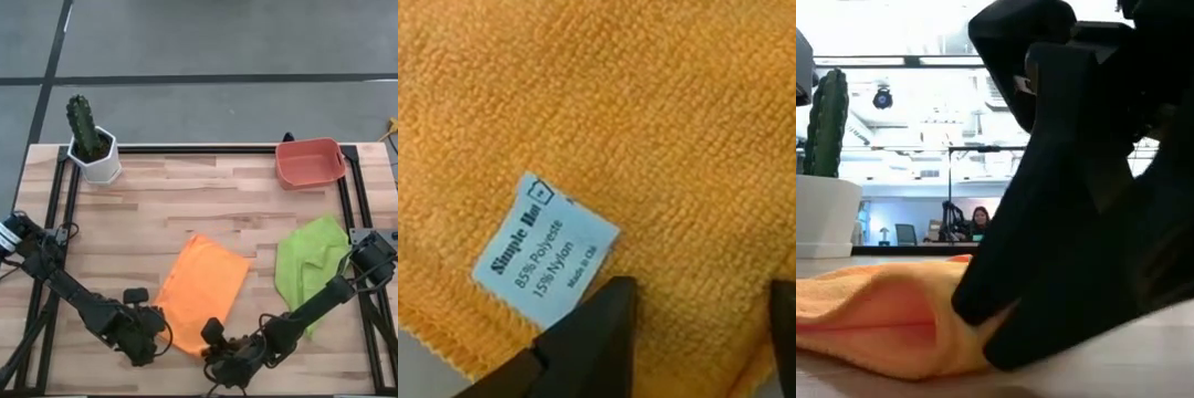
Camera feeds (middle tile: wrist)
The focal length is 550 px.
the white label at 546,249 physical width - 2.0cm
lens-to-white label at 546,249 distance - 10.5cm
